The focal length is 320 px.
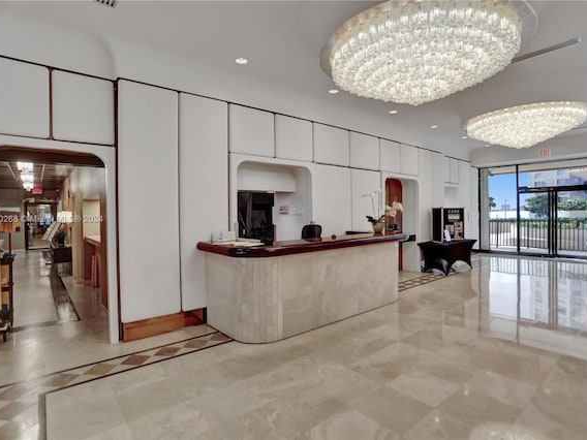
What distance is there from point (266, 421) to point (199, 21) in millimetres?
3992

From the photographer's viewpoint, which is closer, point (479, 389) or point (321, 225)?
point (479, 389)

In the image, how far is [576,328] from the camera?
4138 mm

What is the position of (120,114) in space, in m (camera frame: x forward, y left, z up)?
(4.02, 2.11, 1.30)

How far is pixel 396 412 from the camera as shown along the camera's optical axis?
2453 mm

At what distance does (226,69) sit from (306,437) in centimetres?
461

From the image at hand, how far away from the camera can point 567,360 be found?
128 inches

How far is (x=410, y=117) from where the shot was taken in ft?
23.5

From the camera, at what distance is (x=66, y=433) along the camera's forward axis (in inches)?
92.1

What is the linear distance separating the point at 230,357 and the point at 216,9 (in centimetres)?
369

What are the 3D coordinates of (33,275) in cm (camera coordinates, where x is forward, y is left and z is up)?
(856, 669, -143)

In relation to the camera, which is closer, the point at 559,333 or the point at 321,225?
the point at 559,333

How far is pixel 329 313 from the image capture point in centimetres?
448

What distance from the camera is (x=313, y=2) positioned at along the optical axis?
3.25 metres

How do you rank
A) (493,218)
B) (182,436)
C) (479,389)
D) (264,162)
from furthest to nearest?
(493,218) > (264,162) > (479,389) > (182,436)

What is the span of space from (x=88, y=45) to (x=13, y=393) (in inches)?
147

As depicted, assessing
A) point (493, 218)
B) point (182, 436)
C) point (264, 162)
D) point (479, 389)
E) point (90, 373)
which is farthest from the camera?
point (493, 218)

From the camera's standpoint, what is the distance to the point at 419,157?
844cm

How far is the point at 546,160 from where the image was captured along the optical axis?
10447mm

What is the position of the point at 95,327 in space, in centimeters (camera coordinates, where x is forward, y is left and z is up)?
(458, 274, -150)

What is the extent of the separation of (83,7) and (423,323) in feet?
17.8

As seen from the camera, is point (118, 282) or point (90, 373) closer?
point (90, 373)

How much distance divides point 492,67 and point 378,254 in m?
2.92
